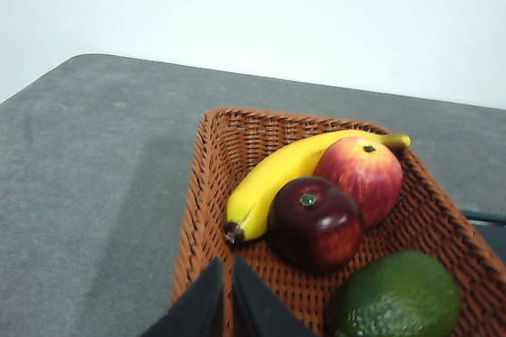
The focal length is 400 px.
If the banana @ (295, 160) started tipping sideways toward the avocado @ (394, 309), which side of the banana @ (295, 160), left or right as the camera sees it, would need a brace?
Right

If objects in the photo were listed from top to bottom, which of the avocado @ (394, 309) or the banana @ (295, 160) would come earlier?
The banana

Turned upside down, would this picture show the avocado @ (394, 309) on the gripper's left?
Yes

Would the wicker basket @ (426, 222) mostly fit inside a crop of the image's right half?
Yes

